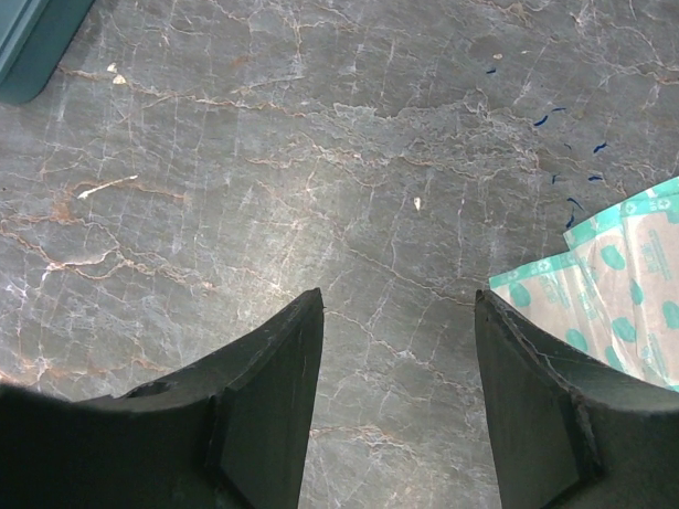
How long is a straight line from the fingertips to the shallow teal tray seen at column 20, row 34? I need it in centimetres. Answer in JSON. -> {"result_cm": 21.5}
